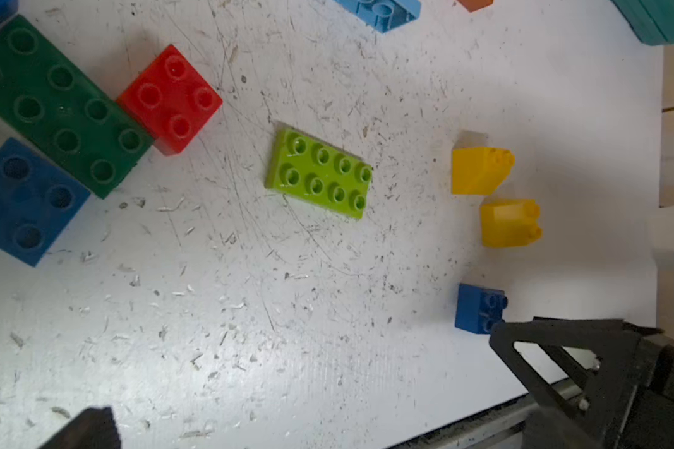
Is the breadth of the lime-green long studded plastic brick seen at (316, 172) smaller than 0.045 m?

yes

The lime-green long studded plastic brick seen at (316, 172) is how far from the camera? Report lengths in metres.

0.231

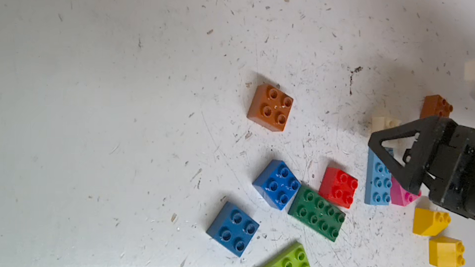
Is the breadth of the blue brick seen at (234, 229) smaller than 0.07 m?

yes

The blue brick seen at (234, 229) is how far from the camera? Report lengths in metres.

0.286

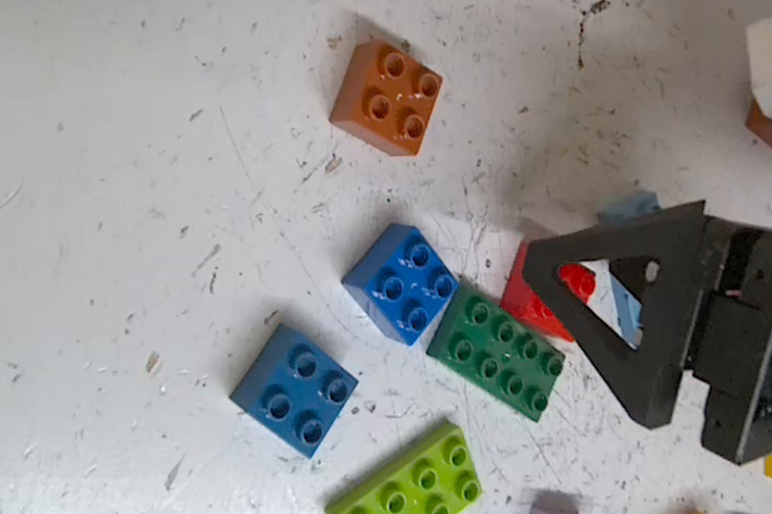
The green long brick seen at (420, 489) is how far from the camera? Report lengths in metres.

0.319

